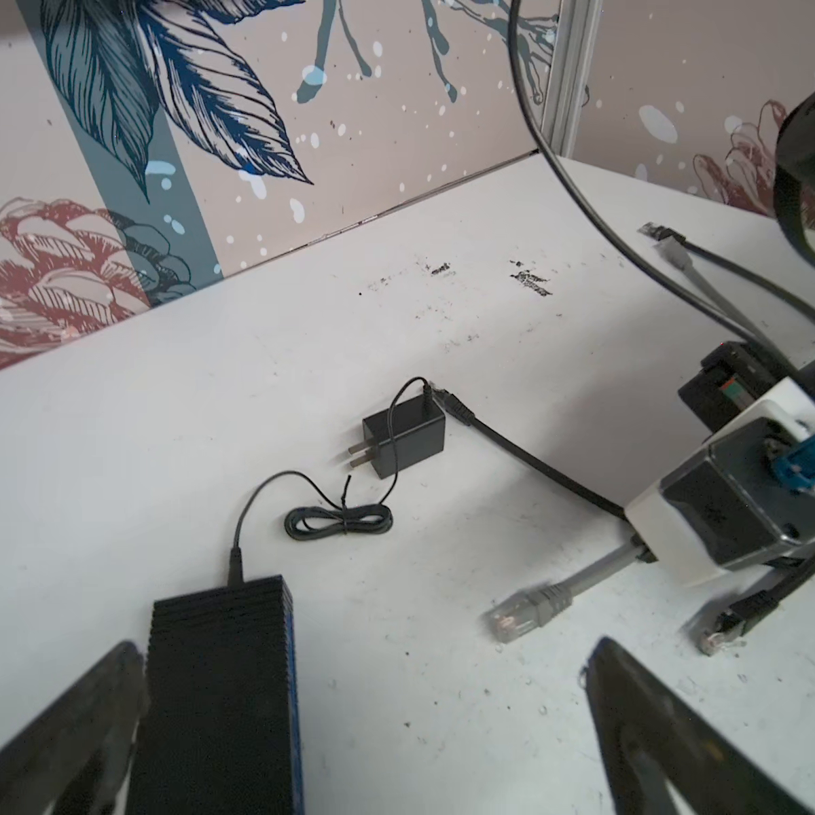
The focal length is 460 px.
If the image gets a direction arrow showing which way the black cube adapter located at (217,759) must move to reach the gripper, does it point right or left? right
With depth measured from the camera, does `depth(the plug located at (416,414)) > depth(the black cube adapter)` hold? yes
If the plug were turned to face the black cube adapter, would it be facing to the left or right in the photo? left
Treated as a south-up map, would the black cube adapter lie to the north of the plug? yes
